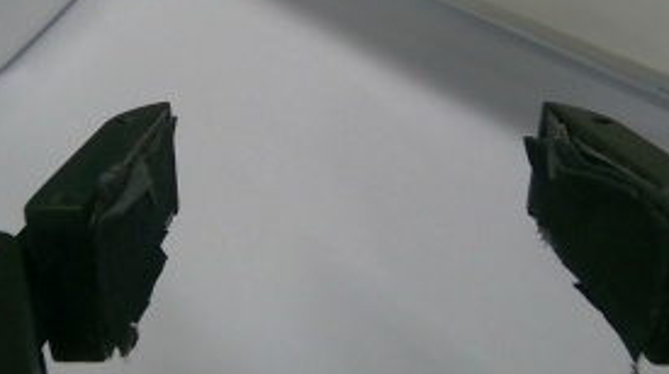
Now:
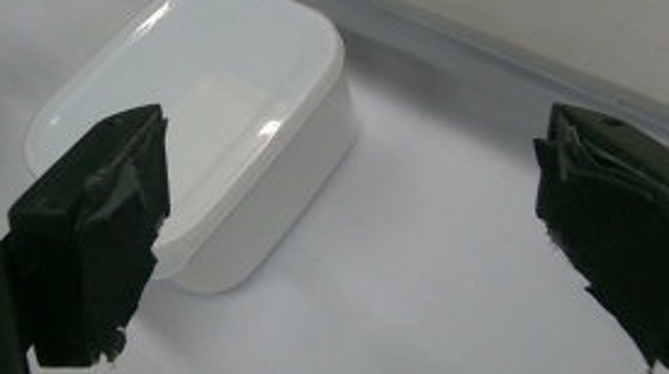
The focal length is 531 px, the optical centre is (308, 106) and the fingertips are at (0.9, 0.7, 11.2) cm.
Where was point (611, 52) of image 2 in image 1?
[650, 34]
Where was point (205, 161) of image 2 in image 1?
[208, 140]
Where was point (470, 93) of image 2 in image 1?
[487, 72]
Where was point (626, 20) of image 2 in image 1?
[667, 0]
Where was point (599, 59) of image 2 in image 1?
[636, 42]
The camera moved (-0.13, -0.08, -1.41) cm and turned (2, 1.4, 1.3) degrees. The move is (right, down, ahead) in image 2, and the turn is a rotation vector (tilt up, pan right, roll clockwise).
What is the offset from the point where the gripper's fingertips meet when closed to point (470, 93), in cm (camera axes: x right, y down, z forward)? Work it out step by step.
Same point in image 1: (487, 72)
Lens distortion: small
Without the rotation = (487, 72) rotated by (-2, -1.4, -1.3) degrees = (472, 87)
Disparity in y = 87 − 93 = -6 px, too small to triangulate
Depth by eye ≈ 25.7 cm
Right of the camera = (x − centre x) × depth / focal length = (470 − 308) × 25.7 / 531 = 7.8 cm
Down from the camera = (y − centre y) × depth / focal length = (93 − 106) × 25.7 / 531 = -0.6 cm
From the fingertips = (right, down, depth) − fingertips = (7.8, -0.6, 25.7) − (0.9, 0.7, 11.2) = (6.9, -1.3, 14.5) cm
Is that point where the fingertips would close? no
